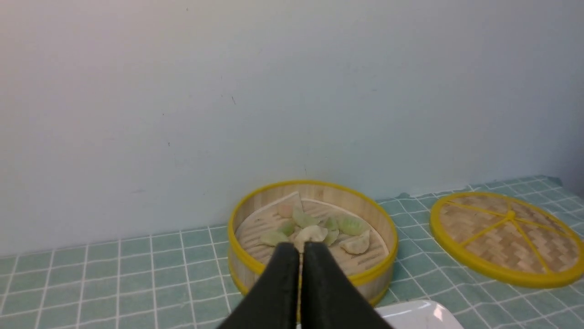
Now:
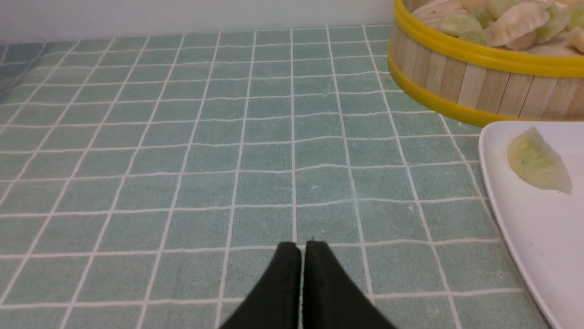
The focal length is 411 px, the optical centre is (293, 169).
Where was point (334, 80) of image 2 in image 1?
[188, 288]
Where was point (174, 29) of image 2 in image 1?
[43, 247]
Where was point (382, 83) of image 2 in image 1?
[225, 287]
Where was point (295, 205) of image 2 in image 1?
out of view
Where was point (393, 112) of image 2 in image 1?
hidden
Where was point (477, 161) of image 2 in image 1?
out of view
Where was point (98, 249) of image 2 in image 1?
out of view
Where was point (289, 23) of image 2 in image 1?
[149, 231]
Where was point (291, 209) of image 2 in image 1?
out of view
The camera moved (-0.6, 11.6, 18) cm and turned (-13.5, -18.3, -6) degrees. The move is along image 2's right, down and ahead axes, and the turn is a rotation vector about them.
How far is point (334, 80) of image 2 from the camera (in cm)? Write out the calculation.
Same point in image 1: (188, 288)
Lens distortion: small
Without the rotation = (188, 288) rotated by (13.5, 18.3, 6) degrees = (317, 181)
Parallax in y = 181 - 80 = 101 px
Pixels from centre = 181 - 169 = 12 px
Depth = (focal length * move down - pixels from centre * move ahead) / parallax = (411 * 11.6 - 12 * 18) / 101 = (4767.6 - 216) / 101 = 4551.6 / 101 = 45.1 cm
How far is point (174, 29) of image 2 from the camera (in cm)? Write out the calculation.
Same point in image 1: (43, 247)
Lens distortion: small
Without the rotation = (43, 247) rotated by (13.5, 18.3, 6) degrees = (199, 128)
Parallax in y = 128 - 29 = 99 px
Pixels from centre = 128 - 169 = -41 px
Depth = (focal length * move down - pixels from centre * move ahead) / parallax = (411 * 11.6 - (-41) * 18) / 99 = (4767.6 - (-738)) / 99 = 5505.6 / 99 = 55.6 cm
